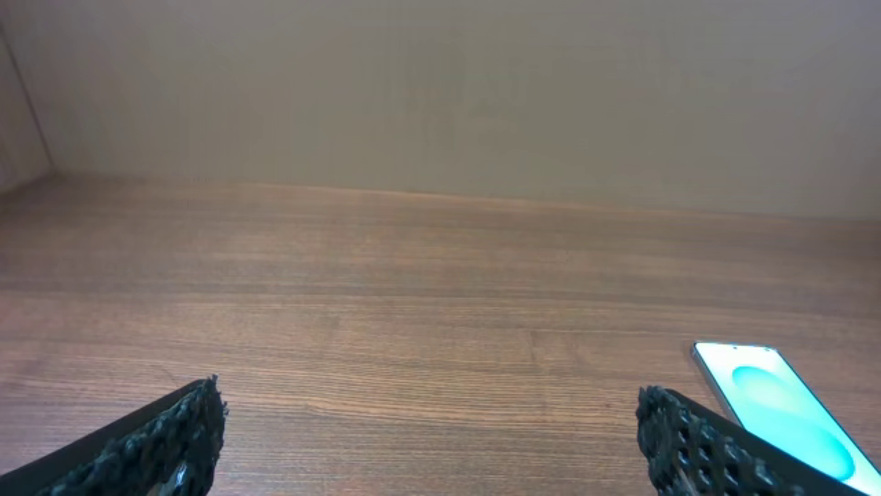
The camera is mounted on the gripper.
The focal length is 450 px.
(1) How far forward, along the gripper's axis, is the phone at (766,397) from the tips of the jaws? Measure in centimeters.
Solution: 17.3
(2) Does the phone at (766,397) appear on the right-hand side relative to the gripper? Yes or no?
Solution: yes
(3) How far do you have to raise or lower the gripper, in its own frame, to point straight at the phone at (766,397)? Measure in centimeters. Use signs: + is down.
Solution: 16.8
